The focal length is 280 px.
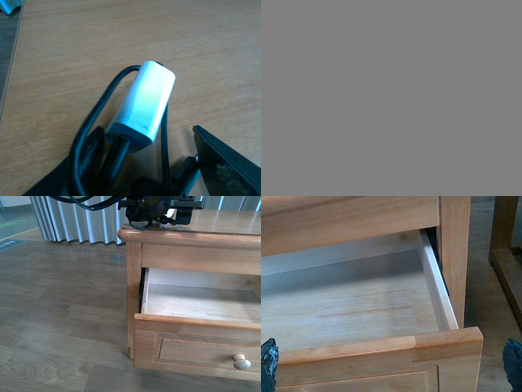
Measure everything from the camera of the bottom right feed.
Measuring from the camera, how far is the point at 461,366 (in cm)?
25.9

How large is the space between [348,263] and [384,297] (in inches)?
4.65

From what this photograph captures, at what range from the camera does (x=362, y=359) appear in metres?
0.241

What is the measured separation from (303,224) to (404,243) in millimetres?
201

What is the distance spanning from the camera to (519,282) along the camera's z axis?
2.443ft

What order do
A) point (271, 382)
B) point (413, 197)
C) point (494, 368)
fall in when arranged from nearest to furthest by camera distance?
point (271, 382) < point (413, 197) < point (494, 368)

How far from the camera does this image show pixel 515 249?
84.4 centimetres

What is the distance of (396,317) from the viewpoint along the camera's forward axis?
396mm

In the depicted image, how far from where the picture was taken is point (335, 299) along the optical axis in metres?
0.440

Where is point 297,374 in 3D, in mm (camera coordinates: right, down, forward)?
(-88, 75, 250)

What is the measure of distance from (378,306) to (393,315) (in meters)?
0.031

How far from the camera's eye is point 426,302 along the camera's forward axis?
0.406 metres

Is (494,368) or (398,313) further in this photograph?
(494,368)

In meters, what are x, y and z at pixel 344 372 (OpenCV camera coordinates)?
(-0.044, 0.072, 0.252)

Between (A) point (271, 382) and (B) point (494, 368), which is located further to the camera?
(B) point (494, 368)

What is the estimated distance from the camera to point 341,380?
26.2 centimetres

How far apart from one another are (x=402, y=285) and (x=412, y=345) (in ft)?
0.693

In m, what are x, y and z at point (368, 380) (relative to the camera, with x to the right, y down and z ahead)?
(-0.022, 0.082, 0.263)

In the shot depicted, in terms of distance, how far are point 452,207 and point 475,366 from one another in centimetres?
18.9

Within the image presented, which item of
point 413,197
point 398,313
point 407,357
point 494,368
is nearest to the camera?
point 407,357

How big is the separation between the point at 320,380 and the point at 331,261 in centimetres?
28.6

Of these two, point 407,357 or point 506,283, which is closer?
point 407,357

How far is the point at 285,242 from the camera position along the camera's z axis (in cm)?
35.3
